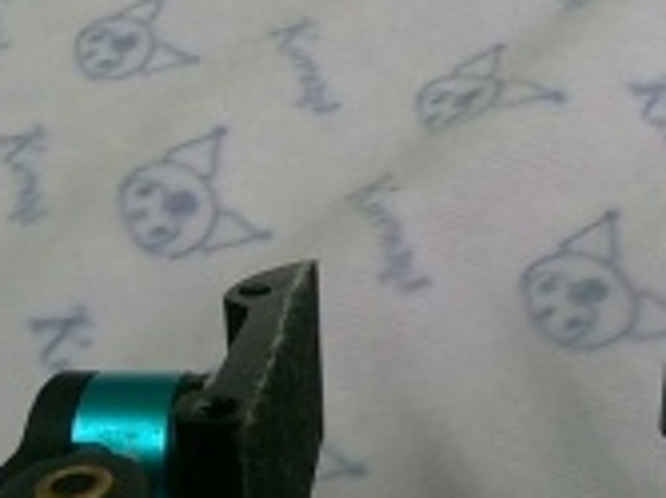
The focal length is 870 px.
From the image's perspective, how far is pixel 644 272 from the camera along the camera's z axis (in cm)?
14.6

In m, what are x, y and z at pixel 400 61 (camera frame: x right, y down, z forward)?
(0.015, -0.040, 0.187)

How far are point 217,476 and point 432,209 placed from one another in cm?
9.9

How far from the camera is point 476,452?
13.4 centimetres

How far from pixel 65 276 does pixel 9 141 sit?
42 millimetres

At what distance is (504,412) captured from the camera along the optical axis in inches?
5.38

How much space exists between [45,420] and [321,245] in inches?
3.45

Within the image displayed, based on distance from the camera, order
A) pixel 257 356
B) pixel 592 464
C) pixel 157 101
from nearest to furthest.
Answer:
1. pixel 257 356
2. pixel 592 464
3. pixel 157 101

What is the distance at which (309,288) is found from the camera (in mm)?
106

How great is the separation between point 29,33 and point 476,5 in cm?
10.5

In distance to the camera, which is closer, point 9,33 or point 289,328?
point 289,328

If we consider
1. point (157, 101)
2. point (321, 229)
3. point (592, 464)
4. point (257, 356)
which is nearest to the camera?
point (257, 356)

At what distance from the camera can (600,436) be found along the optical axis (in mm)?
131

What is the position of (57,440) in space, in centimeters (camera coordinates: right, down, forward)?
(-2.4, 1.7, 7.7)

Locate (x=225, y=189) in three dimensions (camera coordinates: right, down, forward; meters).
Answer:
(-0.021, -0.012, 0.174)

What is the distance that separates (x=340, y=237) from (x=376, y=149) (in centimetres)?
2.2

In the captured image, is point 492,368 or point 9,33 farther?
point 9,33

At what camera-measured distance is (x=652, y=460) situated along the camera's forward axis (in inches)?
5.02

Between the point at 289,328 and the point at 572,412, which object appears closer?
the point at 289,328

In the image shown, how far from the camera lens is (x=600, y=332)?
0.460 feet

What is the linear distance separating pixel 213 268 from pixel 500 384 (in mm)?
58

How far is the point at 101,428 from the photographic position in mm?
78

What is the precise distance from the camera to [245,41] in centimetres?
20.0
